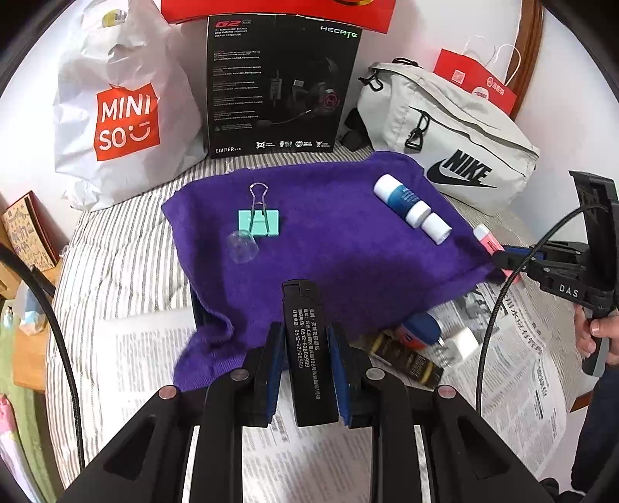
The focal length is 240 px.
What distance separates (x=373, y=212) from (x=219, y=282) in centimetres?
20.4

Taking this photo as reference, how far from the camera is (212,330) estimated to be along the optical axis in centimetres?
15.4

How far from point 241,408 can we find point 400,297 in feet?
0.644

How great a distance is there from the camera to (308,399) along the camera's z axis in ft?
0.326

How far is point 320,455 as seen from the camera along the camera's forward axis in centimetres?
13.6

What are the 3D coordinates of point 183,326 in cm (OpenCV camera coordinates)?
(-10.5, 4.9, 17.9)

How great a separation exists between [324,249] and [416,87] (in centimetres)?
29.4

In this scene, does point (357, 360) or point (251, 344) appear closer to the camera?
point (357, 360)

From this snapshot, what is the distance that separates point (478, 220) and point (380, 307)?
0.994ft

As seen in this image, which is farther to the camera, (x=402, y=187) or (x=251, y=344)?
(x=402, y=187)

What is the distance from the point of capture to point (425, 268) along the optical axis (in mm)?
248

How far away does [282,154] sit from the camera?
1.168ft

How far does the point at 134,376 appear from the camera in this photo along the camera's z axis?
5.67 inches

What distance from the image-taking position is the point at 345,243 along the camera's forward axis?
0.823 feet

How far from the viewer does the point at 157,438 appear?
4.3 cm

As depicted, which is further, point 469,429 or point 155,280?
point 155,280

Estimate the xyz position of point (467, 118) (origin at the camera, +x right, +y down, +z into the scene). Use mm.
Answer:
(271, -253, 268)
